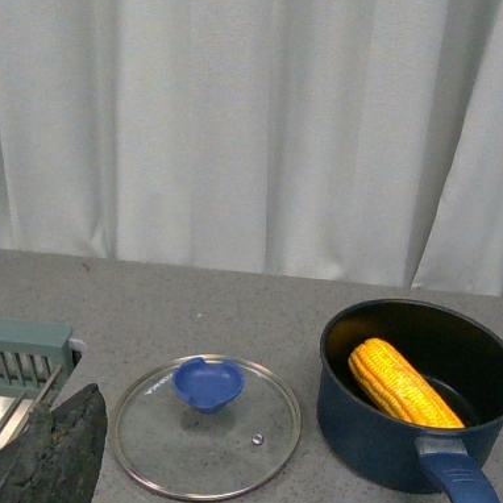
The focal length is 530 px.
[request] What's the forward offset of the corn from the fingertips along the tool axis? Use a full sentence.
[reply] For the fingertips to be even with the corn, the arm must advance 10.9 inches.
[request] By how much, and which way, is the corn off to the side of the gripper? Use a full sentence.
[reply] Centering the tool tip on the corn calls for a sideways translation of 3.7 inches right.
